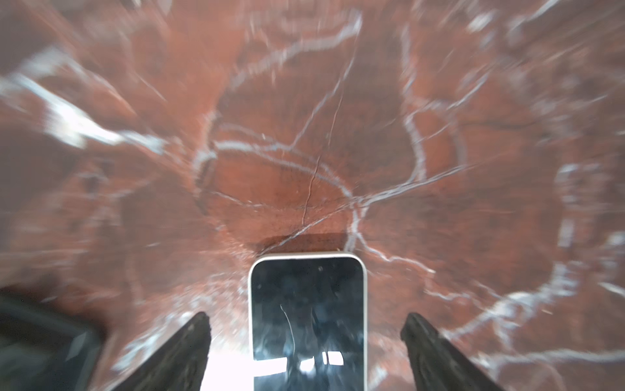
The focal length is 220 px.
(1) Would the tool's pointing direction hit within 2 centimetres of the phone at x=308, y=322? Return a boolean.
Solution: False
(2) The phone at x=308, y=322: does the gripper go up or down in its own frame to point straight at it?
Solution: Down.
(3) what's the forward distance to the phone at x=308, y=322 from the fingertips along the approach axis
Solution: Approx. 0.03 metres.
